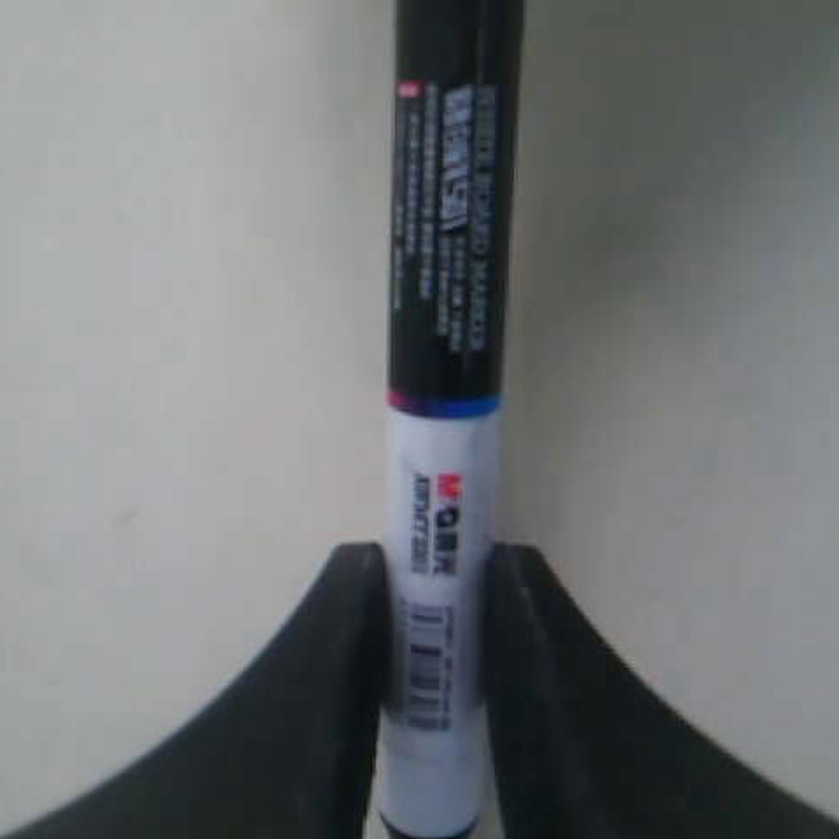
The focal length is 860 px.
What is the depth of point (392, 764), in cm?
11.5
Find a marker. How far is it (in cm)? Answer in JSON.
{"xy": [457, 44], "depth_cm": 8.8}
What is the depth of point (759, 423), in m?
0.12
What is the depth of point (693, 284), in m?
0.12
